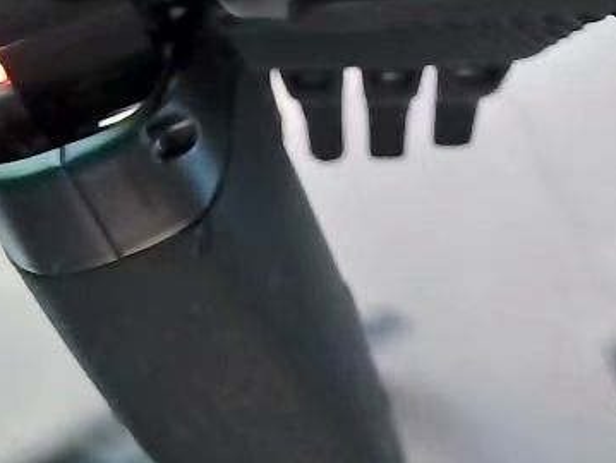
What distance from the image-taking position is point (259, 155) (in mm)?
71

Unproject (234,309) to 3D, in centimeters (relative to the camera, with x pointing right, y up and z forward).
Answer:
(-1.0, -1.0, 6.8)

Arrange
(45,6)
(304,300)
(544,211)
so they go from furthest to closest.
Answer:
(544,211) > (304,300) > (45,6)

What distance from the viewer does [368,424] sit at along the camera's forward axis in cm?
9.3

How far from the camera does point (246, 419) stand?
0.074 m

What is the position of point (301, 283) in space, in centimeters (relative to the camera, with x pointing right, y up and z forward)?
(-0.1, -0.8, 7.7)

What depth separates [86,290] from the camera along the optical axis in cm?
6.3

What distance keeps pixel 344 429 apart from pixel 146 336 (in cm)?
3.8

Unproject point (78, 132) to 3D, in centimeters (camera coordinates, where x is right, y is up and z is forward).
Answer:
(-2.7, 1.2, 6.2)

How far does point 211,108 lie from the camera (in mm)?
64

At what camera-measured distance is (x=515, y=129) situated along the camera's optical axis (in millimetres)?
558

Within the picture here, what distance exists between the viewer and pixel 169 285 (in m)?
0.064

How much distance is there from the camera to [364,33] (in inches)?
3.03

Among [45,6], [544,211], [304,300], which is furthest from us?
[544,211]

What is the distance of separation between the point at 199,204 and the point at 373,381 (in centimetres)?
5.5

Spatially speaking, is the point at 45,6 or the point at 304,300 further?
the point at 304,300

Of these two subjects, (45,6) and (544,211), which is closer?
(45,6)

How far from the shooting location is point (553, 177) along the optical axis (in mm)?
541

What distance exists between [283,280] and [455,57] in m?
0.044

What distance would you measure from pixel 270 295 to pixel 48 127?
0.034 metres

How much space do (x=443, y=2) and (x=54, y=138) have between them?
48 millimetres
